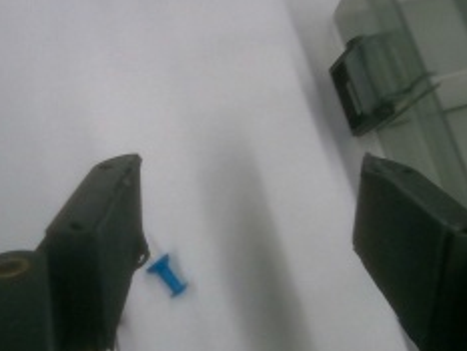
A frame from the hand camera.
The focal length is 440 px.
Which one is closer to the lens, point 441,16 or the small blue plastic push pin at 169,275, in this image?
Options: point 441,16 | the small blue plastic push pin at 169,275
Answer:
the small blue plastic push pin at 169,275
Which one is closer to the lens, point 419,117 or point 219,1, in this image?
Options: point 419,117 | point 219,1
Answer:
point 419,117
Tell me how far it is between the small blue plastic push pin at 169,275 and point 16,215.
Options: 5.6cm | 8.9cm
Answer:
5.6cm
